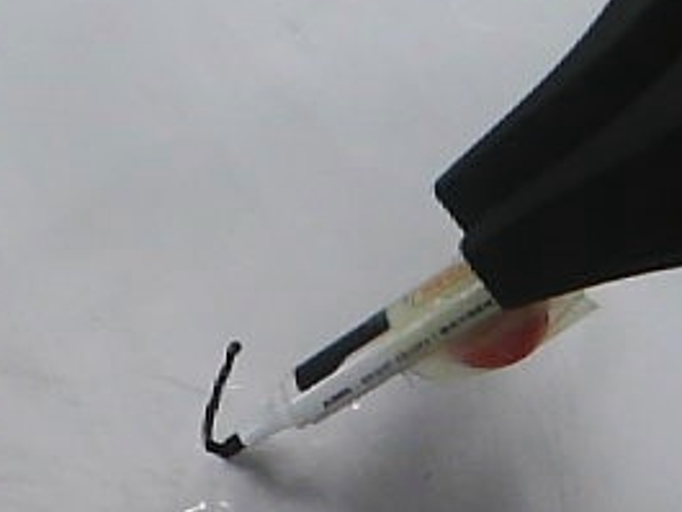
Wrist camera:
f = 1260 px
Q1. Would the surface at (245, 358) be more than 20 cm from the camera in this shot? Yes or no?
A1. yes

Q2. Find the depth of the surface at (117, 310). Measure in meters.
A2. 0.327 m

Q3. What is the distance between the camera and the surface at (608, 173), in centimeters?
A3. 26.8 cm

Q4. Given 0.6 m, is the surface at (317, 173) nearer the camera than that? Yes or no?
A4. yes

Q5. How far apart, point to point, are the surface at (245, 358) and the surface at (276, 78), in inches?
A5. 3.9 in

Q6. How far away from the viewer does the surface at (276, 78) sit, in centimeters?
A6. 40.1 cm

